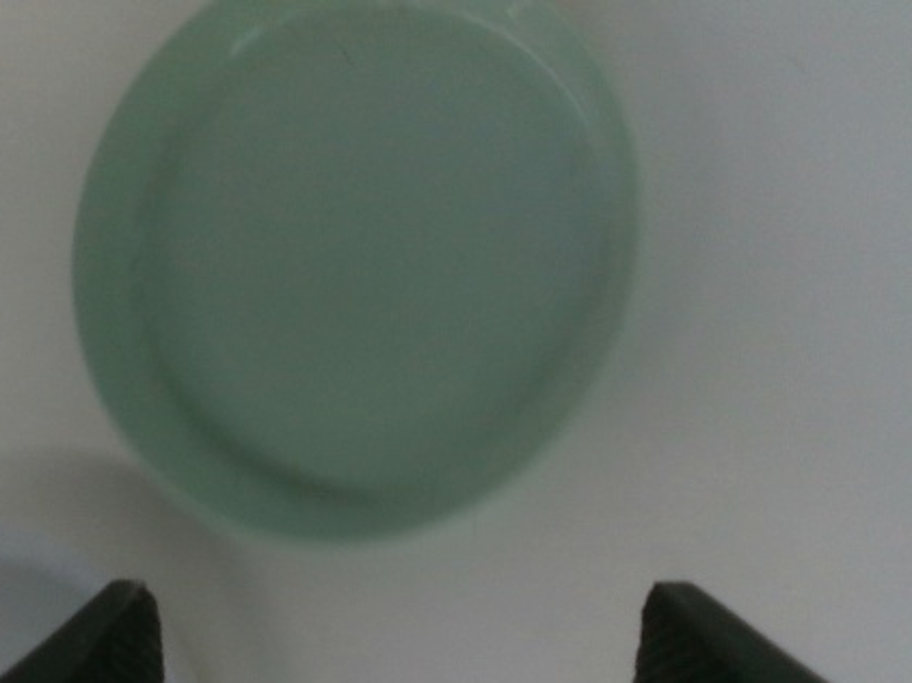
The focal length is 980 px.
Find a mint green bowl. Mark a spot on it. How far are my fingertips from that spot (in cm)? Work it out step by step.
Where the fingertips would meet: at (402, 647), depth ≈ 11.9 cm
Mint green bowl: at (359, 206), depth ≈ 32.1 cm
Forward = object depth - fingertip depth = 32.1 - 11.9 = 20.2 cm
Right of the fingertips ≈ -0.3 cm
Down from the fingertips ≈ -9.1 cm
Total distance = √(forward² + right² + down²) = √(20.2² + (-0.3)² + (-9.1)²) = 22.2 cm
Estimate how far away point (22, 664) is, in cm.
9.2
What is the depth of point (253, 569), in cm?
31.6
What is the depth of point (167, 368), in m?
0.33
